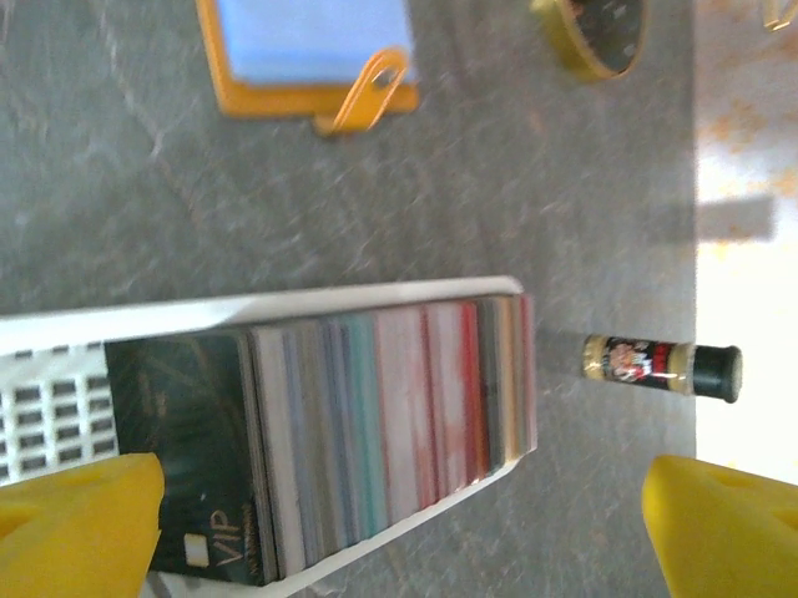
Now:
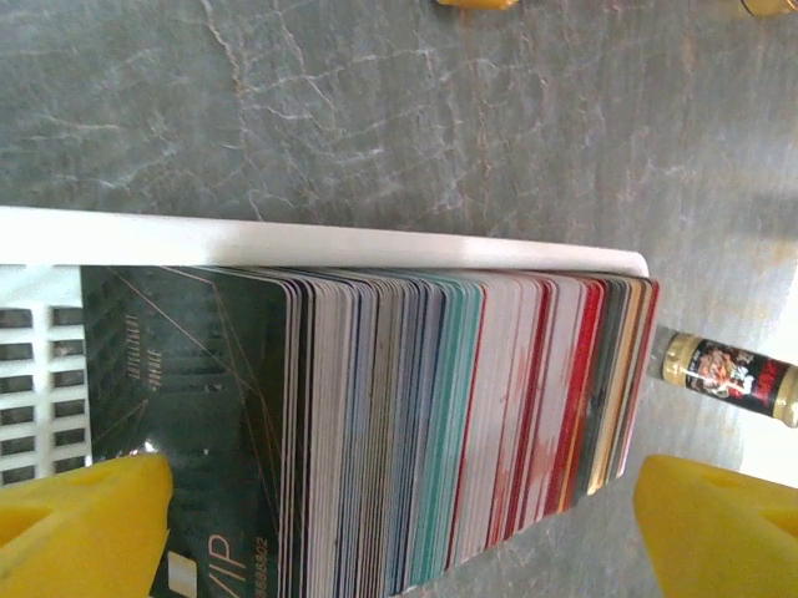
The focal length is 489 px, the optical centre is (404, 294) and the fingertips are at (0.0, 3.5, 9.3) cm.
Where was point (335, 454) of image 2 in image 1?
[286, 440]
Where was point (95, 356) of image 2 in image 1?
[119, 404]
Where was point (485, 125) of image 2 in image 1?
[376, 204]
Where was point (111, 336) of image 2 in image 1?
[130, 390]
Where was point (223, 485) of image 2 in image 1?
[216, 475]
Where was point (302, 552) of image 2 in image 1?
[274, 512]
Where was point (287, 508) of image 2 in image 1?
[258, 481]
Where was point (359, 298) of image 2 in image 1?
[286, 337]
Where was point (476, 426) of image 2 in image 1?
[390, 415]
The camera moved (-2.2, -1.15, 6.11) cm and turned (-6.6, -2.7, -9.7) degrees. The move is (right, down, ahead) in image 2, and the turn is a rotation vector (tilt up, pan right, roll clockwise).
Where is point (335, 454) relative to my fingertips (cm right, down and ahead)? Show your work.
Match in image 1: (286, 440)
Lens distortion: small
With the camera's turn undone = (286, 440) rotated by (6.6, 2.7, 9.7) degrees = (295, 360)
Disparity in y = 360 - 454 = -94 px
Pixels from centre = 360 - 294 = 66 px
Depth = (focal length × move down - pixels from centre × move ahead) / disparity = (489 × (-1.15) - 66 × 6.11) / (-94) = (-562.35 - 403.26) / (-94) = -965.61 / (-94) = 10.3 cm
Right of the camera = (x - centre x) × depth / focal length = (335 - 404) × 10.3 / 489 = -1.5 cm
Down from the camera = (y - centre y) × depth / focal length = (454 - 294) × 10.3 / 489 = 3.4 cm
Offset = (right, down, depth) - fingertips = (-1.5, 3.4, 10.3) - (0.0, 3.5, 9.3) = (-1.5, -0.1, 1.0) cm
Would the fingertips close on that exact spot? maybe
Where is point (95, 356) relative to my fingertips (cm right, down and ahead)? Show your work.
Match in image 1: (119, 404)
Lens distortion: small
With the camera's turn undone = (119, 404) rotated by (6.6, 2.7, 9.7) degrees = (143, 299)
Disparity in y = 299 - 356 = -57 px
Pixels from centre = 299 - 294 = 5 px
Depth = (focal length × move down - pixels from centre × move ahead) / disparity = (489 × (-1.15) - 5 × 6.11) / (-57) = (-562.35 - 30.55) / (-57) = -592.9 / (-57) = 10.4 cm
Right of the camera = (x - centre x) × depth / focal length = (95 - 404) × 10.4 / 489 = -6.6 cm
Down from the camera = (y - centre y) × depth / focal length = (356 - 294) × 10.4 / 489 = 1.3 cm
Offset = (right, down, depth) - fingertips = (-6.6, 1.3, 10.4) - (0.0, 3.5, 9.3) = (-6.6, -2.2, 1.1) cm
Would the fingertips close on that exact spot? no
